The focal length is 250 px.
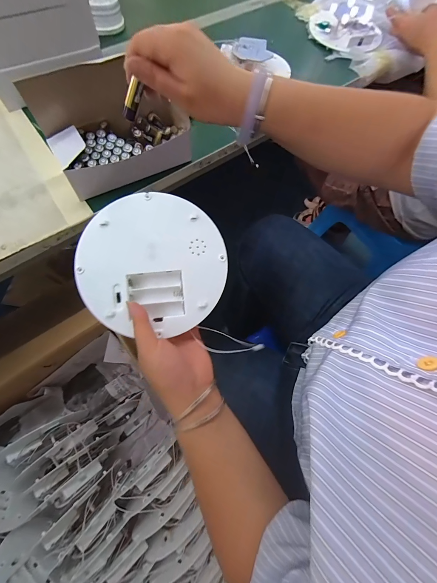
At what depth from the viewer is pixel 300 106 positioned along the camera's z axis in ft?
0.808

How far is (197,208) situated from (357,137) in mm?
178

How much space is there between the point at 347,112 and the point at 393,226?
52.8 centimetres

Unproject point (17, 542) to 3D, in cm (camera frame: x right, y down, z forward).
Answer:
(-30.3, 37.6, 37.9)

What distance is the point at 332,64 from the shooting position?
19.40 inches

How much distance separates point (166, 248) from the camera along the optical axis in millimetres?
264

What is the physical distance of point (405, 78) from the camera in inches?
21.35

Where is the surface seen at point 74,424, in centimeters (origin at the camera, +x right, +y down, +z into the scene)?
(-26.4, 24.3, 45.9)

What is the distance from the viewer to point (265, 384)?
428 millimetres

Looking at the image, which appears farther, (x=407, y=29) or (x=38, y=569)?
(x=407, y=29)

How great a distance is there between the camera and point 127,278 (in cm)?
25.7

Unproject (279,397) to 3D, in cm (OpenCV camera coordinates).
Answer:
(9.8, 17.3, 41.5)

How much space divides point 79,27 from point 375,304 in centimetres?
54.5

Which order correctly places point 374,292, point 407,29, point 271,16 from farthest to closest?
point 271,16
point 407,29
point 374,292

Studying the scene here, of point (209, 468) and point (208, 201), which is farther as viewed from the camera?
point (208, 201)

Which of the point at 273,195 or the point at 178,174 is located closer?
the point at 178,174

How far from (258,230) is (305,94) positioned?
1.051 ft

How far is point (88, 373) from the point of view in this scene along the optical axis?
0.529m

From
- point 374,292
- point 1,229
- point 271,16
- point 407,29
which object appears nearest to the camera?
point 374,292

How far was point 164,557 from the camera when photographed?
35.1 cm

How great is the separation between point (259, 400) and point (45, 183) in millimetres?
450

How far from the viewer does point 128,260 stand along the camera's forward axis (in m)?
0.257

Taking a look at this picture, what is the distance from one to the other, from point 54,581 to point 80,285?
46.2 cm
